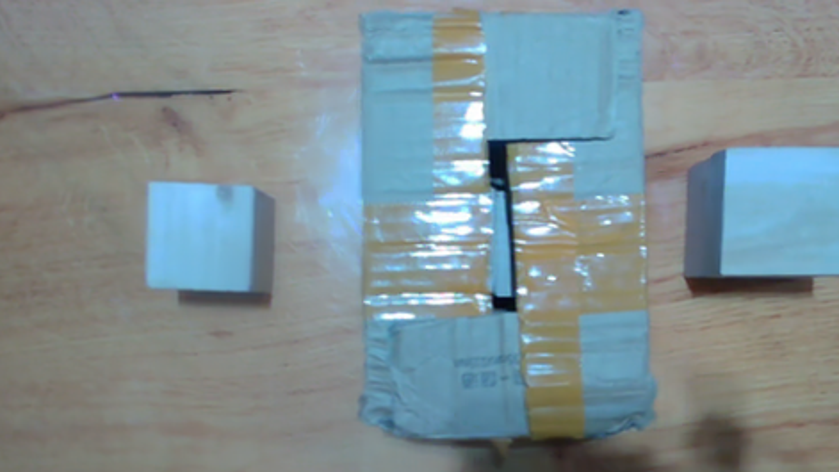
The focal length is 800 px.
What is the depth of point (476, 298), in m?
0.312
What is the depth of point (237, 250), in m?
0.381
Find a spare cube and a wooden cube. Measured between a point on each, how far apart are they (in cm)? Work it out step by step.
Spare cube: pixel (209, 239), depth ≈ 38.1 cm
Wooden cube: pixel (773, 212), depth ≈ 36.5 cm
Offset across the image ≈ 26.0 cm
Depth offset = 38.1 - 36.5 = 1.6 cm
Distance = √(offset across the image² + depth offset²) = √(26.0² + 1.6²) = 26.0 cm
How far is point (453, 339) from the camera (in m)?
0.312
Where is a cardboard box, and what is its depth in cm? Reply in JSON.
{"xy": [501, 232], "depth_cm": 31.5}
